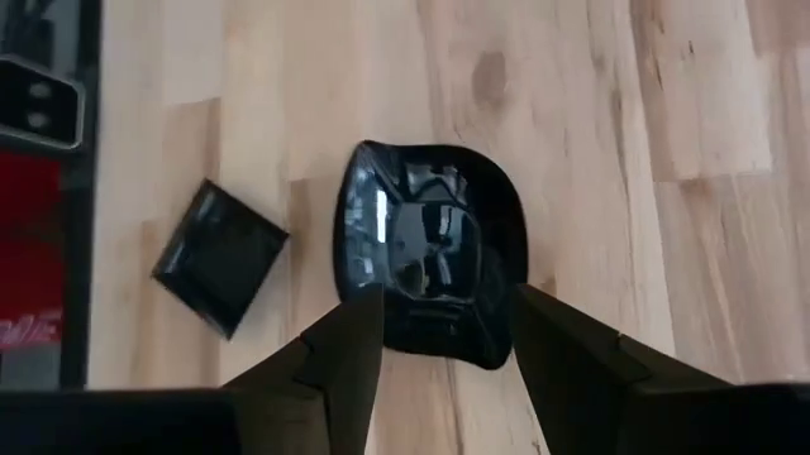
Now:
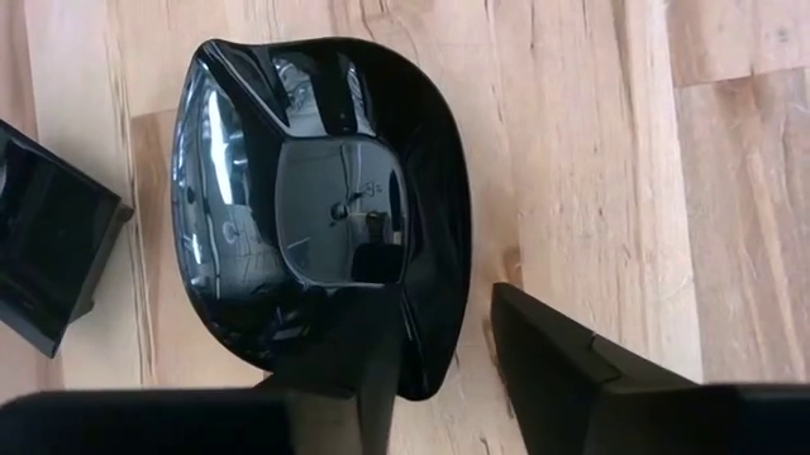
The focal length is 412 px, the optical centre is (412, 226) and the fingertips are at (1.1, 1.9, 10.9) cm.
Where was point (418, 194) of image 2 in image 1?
[491, 243]
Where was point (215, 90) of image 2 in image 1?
[366, 171]
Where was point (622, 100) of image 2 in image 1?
[621, 188]
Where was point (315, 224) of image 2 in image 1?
[416, 257]
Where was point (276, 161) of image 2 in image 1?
[396, 215]
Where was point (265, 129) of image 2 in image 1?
[392, 195]
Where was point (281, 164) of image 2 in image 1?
[399, 217]
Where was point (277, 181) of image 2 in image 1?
[396, 228]
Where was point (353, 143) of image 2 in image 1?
[447, 206]
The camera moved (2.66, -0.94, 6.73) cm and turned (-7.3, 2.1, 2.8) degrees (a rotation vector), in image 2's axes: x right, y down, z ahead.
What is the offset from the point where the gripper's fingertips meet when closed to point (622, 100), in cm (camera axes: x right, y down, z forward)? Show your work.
Match in image 1: (621, 188)
Lens distortion: small
Without the rotation = (621, 188) rotated by (7.3, -2.1, -2.8) degrees = (603, 125)
Shift in y = 125 - 100 = 25 px
Pixels from centre = 125 - 226 = -101 px
Depth = (focal length · move down - pixels from centre · move ahead) / shift = (412 · (-0.94) - (-101) · 6.73) / 25 = (-387.28 - (-679.73)) / 25 = 292.45 / 25 = 11.7 cm
Right of the camera = (x - centre x) · depth / focal length = (622 - 412) · 11.7 / 412 = 6.0 cm
Down from the camera = (y - centre y) · depth / focal length = (100 - 226) · 11.7 / 412 = -3.6 cm
From the fingertips = (right, down, depth) - fingertips = (6.0, -3.6, 11.7) - (1.1, 1.9, 10.9) = (4.9, -5.5, 0.8) cm
Is that point where the fingertips would close? no
